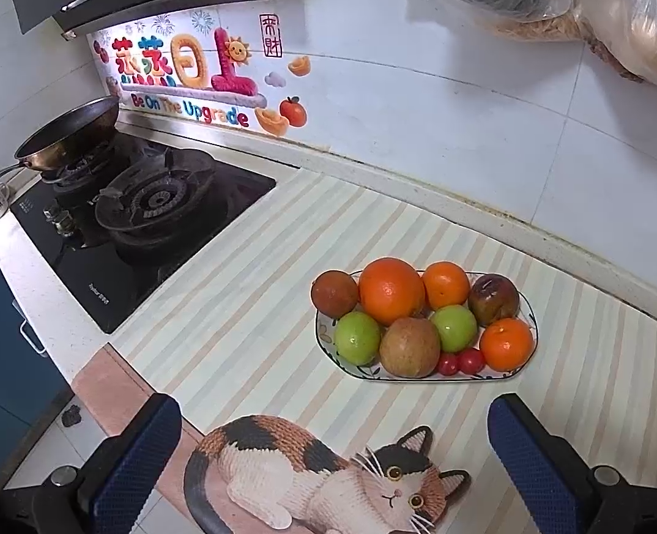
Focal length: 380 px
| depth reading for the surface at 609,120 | 33.8 centimeters |
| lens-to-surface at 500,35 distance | 32.6 centimeters |
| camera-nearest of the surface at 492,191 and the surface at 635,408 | The surface at 635,408 |
